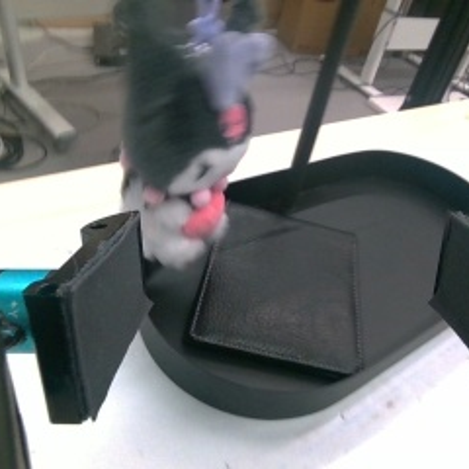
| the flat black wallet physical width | 0.09 m. |
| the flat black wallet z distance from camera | 0.25 m. |
